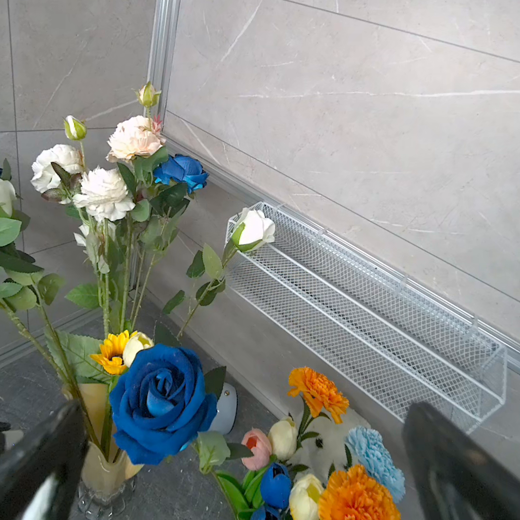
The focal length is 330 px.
Comparing closeness to the camera, which of these claims is a mistake: the blue tulip located at x=276, y=484 is nearer or the big blue rose located at x=163, y=401 is nearer?
Options: the blue tulip is nearer | the big blue rose is nearer
Answer: the blue tulip is nearer
A bar sliding in from the left side of the image would reach which one last, the pale blue carnation located at x=376, y=462 or the blue tulip located at x=276, y=484?
Options: the pale blue carnation | the blue tulip
Answer: the pale blue carnation
Suppose a hand passes sideways just in front of the lens, blocking the pale blue carnation located at x=376, y=462 earlier than the big blue rose located at x=163, y=401. From which side, left or right, did it enter?
Options: right | left
Answer: right
If the blue tulip located at x=276, y=484 and the big blue rose located at x=163, y=401 swapped places, would the blue tulip located at x=276, y=484 end up farther right in the picture?
Options: yes | no
Answer: no
